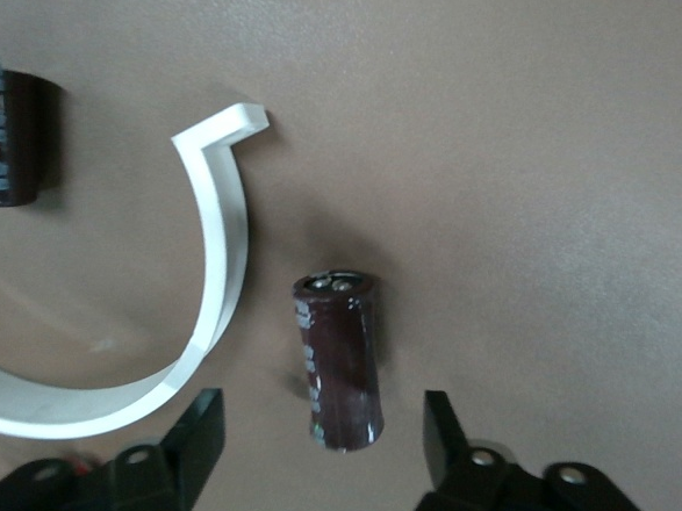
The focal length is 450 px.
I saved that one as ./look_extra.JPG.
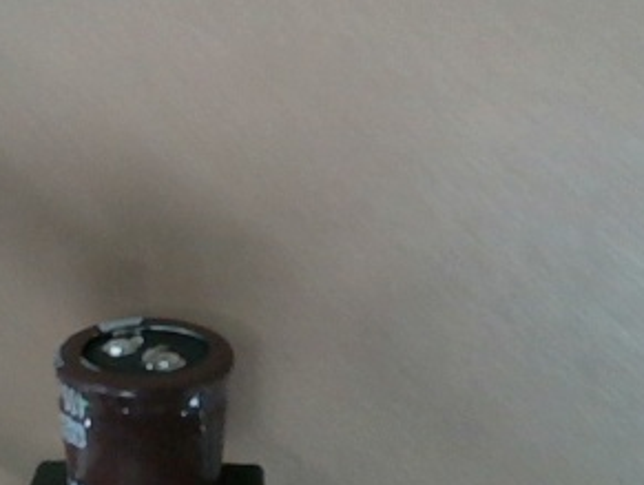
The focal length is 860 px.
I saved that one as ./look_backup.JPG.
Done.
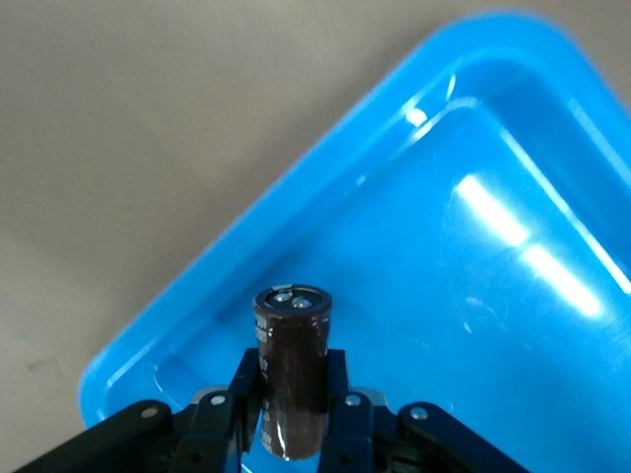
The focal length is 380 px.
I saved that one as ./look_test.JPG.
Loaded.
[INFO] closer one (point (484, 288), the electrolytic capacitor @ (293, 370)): electrolytic capacitor @ (293, 370)
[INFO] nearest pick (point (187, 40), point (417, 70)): point (417, 70)
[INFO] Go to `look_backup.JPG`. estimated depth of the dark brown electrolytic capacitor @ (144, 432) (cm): 13
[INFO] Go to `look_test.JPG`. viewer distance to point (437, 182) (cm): 17
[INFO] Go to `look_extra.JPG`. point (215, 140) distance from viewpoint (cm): 14
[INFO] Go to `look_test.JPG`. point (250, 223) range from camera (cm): 15
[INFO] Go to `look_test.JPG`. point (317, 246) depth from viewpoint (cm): 18
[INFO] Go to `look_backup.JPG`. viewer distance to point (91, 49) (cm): 15
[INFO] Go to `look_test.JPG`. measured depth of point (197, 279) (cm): 16
